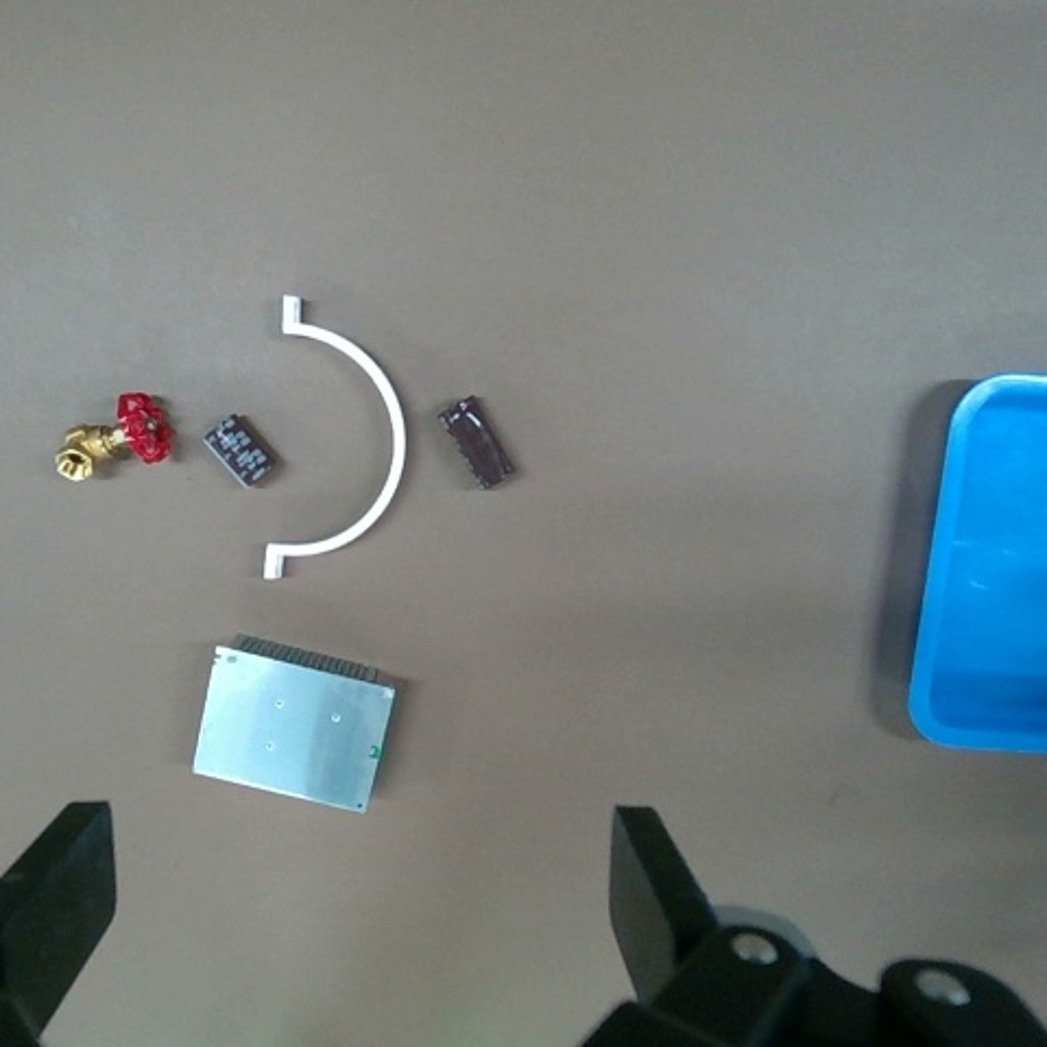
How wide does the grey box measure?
Probably around 5.1in.

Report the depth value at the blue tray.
About 24.3in.

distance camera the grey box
Roughly 23.8in.

